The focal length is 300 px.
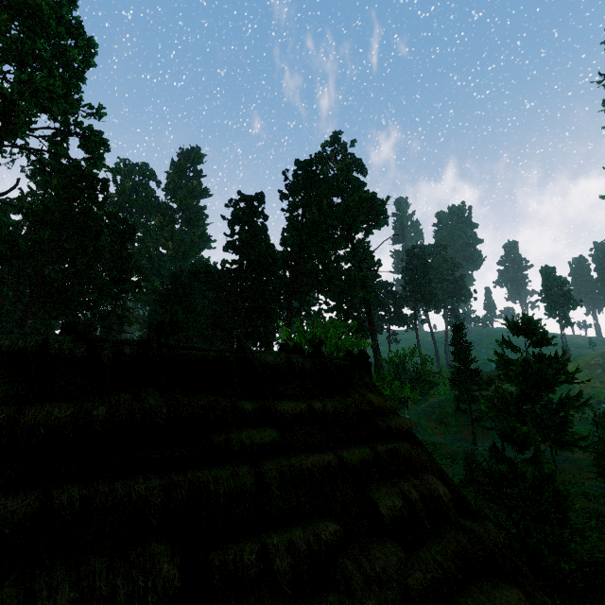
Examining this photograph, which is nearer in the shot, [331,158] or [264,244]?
[264,244]

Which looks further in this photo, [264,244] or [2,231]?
[264,244]

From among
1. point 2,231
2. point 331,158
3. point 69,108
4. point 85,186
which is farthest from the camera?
point 331,158

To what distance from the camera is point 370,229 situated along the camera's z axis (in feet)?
175

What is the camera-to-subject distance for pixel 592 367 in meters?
66.9

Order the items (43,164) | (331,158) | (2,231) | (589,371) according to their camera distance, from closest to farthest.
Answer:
1. (2,231)
2. (43,164)
3. (331,158)
4. (589,371)

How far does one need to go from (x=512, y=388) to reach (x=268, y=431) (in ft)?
258

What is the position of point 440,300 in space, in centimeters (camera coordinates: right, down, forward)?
(3200, -55, 7038)

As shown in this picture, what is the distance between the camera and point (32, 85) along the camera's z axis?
25719 millimetres

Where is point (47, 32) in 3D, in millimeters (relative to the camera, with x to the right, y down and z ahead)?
(-26213, -27769, 31125)

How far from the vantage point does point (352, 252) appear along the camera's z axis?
48781 millimetres

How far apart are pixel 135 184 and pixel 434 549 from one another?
83.4 meters

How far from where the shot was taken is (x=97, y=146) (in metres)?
31.9

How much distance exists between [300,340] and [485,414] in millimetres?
38040

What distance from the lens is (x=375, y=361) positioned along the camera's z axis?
48781mm

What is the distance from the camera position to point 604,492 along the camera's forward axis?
24.7 metres

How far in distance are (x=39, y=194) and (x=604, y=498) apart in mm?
75635

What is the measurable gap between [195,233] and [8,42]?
47478mm

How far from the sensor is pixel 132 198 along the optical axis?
6994 centimetres

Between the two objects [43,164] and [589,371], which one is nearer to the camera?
[43,164]

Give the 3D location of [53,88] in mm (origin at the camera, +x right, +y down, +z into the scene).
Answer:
(-23687, -20361, 28766)

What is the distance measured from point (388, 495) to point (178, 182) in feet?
283

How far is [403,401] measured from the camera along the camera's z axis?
33.8 meters
